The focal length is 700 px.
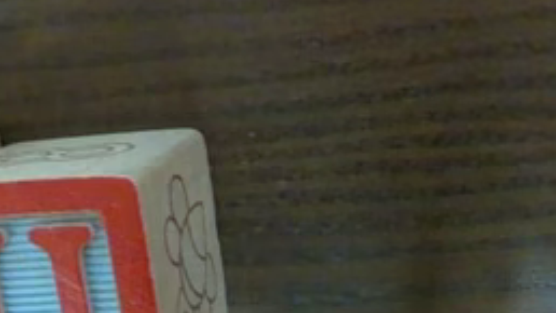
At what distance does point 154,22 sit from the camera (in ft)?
0.320

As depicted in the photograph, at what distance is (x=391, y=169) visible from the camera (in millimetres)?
97

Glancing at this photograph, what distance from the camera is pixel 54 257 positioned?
0.241 ft

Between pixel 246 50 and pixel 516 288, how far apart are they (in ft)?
0.166

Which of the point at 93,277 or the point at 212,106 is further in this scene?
the point at 212,106

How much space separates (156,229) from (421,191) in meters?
0.039

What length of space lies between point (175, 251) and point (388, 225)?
0.032 meters

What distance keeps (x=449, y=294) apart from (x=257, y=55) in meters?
0.043

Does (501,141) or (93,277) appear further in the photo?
(501,141)

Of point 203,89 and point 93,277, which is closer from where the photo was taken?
point 93,277

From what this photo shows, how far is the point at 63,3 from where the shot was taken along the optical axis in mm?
99

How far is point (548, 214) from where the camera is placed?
0.313 ft

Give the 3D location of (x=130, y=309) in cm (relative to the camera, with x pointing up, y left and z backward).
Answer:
(-1.6, 1.6, -7.4)

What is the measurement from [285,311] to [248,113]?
0.030 metres

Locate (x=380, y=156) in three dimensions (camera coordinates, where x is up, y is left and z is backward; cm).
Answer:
(0.0, -1.4, -9.7)

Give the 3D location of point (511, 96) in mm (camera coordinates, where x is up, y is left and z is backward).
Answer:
(8, -31, -93)

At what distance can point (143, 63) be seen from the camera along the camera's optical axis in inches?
3.89

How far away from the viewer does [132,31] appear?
9.8 cm

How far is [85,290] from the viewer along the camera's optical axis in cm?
7.4

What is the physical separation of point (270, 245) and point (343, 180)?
0.014m

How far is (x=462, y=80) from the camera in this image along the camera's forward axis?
0.094 metres
